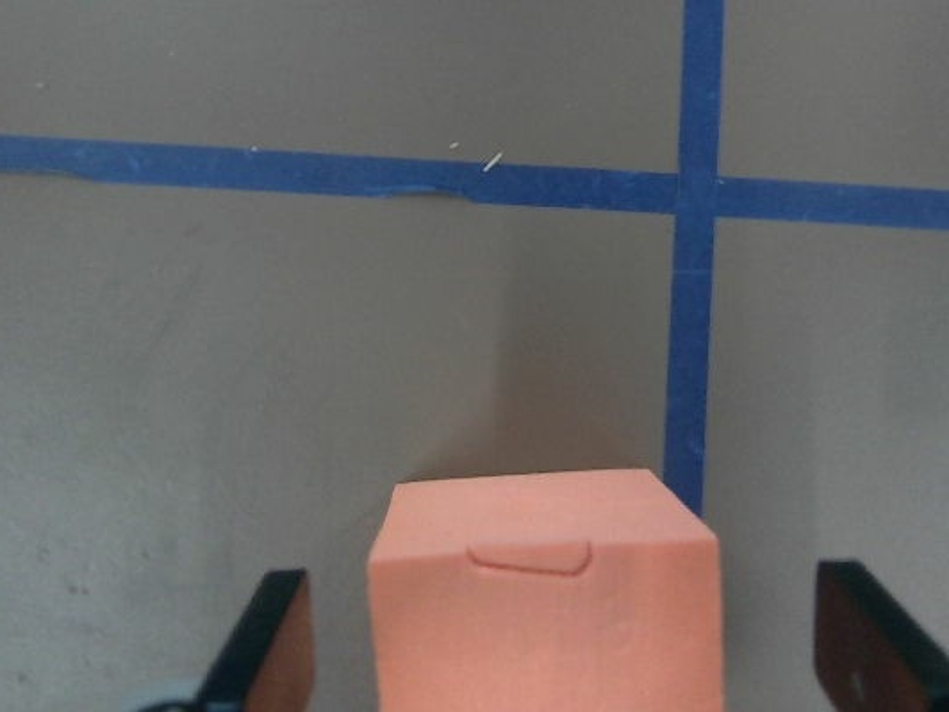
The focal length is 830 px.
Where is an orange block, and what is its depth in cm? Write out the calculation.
Position in the image: (561, 591)
Opposite edges: (370, 590), (719, 590)
Size in the image = 719 − 370 = 349 px
True size ≈ 5.9 cm
Distance from the camera = focal length × true size ÷ size in the image = 830 × 5.9 ÷ 349 = 14.0 cm
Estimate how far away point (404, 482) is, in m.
0.198
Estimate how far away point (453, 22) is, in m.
0.197
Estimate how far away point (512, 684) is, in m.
0.140
